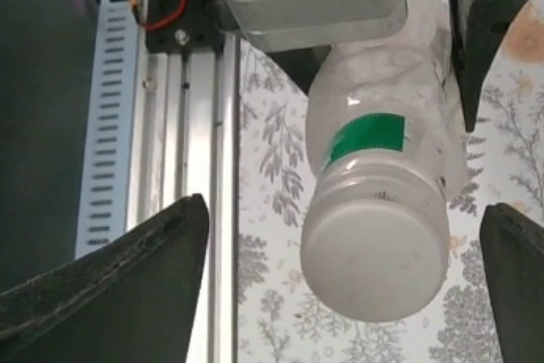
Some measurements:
Q: Would a finger opening of 0.7 inches be too small for the white bottle cap located at 376,220?
A) Yes
B) No
A: A
Q: what sideways direction should the white bottle cap located at 376,220 move in to be centred in the image horizontally?
A) right
B) left
A: B
Q: Assuming the camera doesn't move, which way should the short bottle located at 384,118 be pushed sideways so it sits in the horizontal centre of the image?
A) right
B) left
A: B
Q: Looking at the frame, which way is the short bottle from the white bottle cap located at 376,220, up or down?
A) up
B) down
A: A
